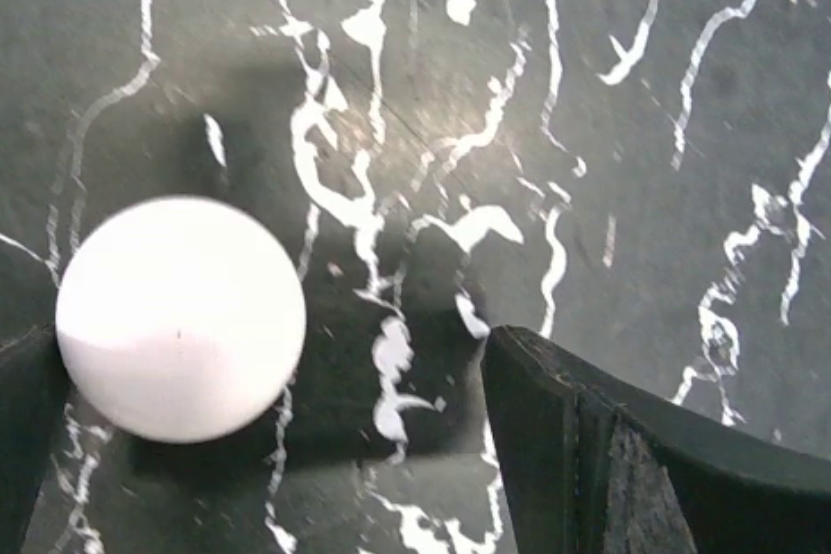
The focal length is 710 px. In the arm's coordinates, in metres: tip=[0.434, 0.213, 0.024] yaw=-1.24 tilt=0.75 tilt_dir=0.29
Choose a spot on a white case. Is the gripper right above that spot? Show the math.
White case: pixel (181, 343)
Where the gripper would land: (276, 338)
Offset right in the image: about -0.018 m
Offset up in the image: about 0.003 m
Image right, in the arm's axes = (cos(yaw), sin(yaw)) = (cos(-1.24), sin(-1.24)) = (0.325, -0.946)
Image up, in the arm's axes = (-sin(yaw), cos(yaw)) = (0.946, 0.325)
Move = offset right * image right + offset up * image up = -0.018 * (0.325, -0.946) + 0.003 * (0.946, 0.325) = (-0.003, 0.018) m
Target = tip + move = (0.434, 0.213) + (-0.003, 0.018) = (0.431, 0.231) m
Length of the move = sqrt((-0.003)^2 + 0.018^2) = 0.018 m
Lined up (within 0.02 m)? 0.018 < 0.02, so yes
